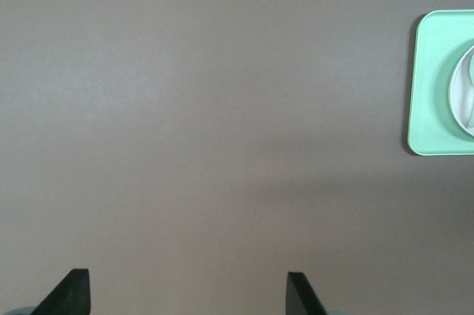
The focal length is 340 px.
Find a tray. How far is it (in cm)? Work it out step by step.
Pixel: (446, 32)
Endpoints: (445, 10), (445, 154)
Size in the image = 154 - 10 = 144 px
Physical size ≈ 26.8 cm
Depth = focal length × physical size / size in the image = 340 × 26.8 / 144 = 63.3 cm
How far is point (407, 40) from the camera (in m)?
0.618
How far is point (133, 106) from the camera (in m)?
0.627
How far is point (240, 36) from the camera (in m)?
0.612
